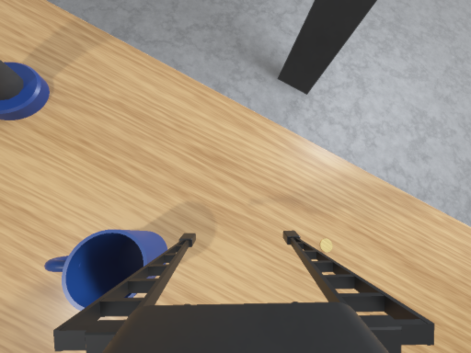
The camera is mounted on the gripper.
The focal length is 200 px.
Find: distance between gripper tips and the coin. Use cm. Round it. Number only.

21

The mug: still ahead of the fingertips after they advance 10 centimeters in the direction they face?

No.

how much further forward from the gripper tips to pixel x=308, y=199
Use cm. Round it. Number only.

16

What distance along the pointing axis separates the jaws from pixel x=73, y=130? Use cm. Round it. Number only.

13

Work out how much the end effector should move sideways and vertically to point at the mug. Use cm. Round it.

left 15, down 5

In the camera's picture, would you move the gripper up or down to point at pixel x=75, y=235?

down

Should you shift left or right to be lined up with pixel x=75, y=235?

left

